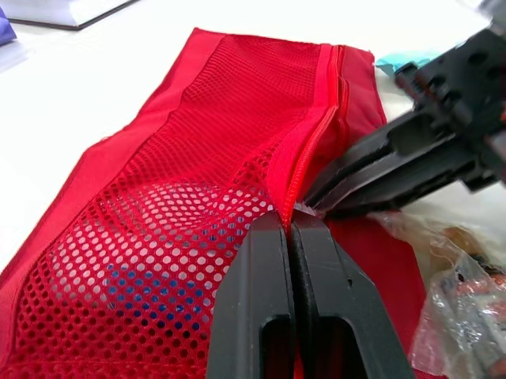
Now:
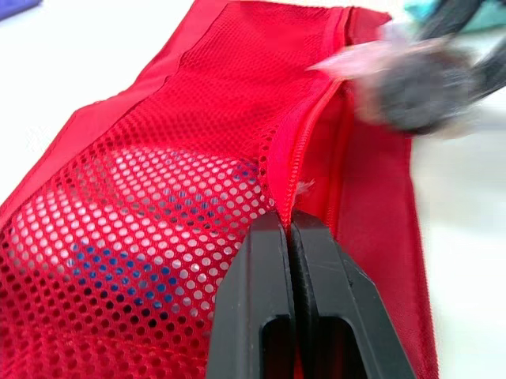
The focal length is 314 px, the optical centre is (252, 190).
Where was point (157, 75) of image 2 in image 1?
[160, 110]
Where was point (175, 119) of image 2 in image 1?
[181, 156]
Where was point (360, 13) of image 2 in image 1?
[347, 51]
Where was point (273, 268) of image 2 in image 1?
on the gripper
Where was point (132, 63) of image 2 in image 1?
[131, 94]
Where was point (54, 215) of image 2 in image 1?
[74, 254]
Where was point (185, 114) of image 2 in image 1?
[190, 151]
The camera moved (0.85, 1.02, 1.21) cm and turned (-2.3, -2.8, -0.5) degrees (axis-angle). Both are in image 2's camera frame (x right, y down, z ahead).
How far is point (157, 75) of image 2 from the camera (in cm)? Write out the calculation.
In image 1: (160, 110)
Lens distortion: small
With the camera's turn undone = (160, 110) rotated by (2.3, 2.8, 0.5) degrees = (176, 97)
Shift in y = 97 - 75 = 22 px
Pixels from centre = 97 - 190 = -93 px
Depth = (focal length × move down - pixels from centre × move ahead) / shift = (314 × 1.02 - (-93) × 1.21) / 22 = (320.28 - (-112.53)) / 22 = 432.81 / 22 = 19.7 cm
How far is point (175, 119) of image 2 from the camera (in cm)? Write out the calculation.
In image 1: (181, 156)
Lens distortion: small
With the camera's turn undone = (181, 156) rotated by (2.3, 2.8, 0.5) degrees = (197, 143)
Shift in y = 143 - 119 = 24 px
Pixels from centre = 143 - 190 = -47 px
Depth = (focal length × move down - pixels from centre × move ahead) / shift = (314 × 1.02 - (-47) × 1.21) / 24 = (320.28 - (-56.87)) / 24 = 377.15 / 24 = 15.7 cm
